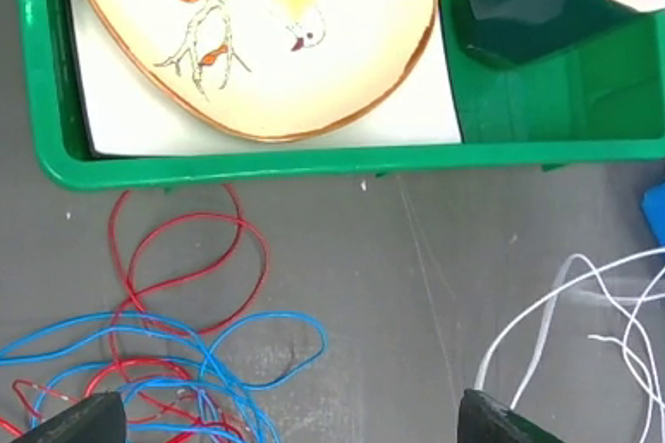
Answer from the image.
Vertical direction of the dark cup at [531, 2] from the green tray at [600, 102] in the frame: up
Keeping the gripper fixed, to line up with it the green tray at [600, 102] would have to be pushed in this view to the left.
Compared with the jaws, the dark cup at [531, 2] is further to the right in the image.
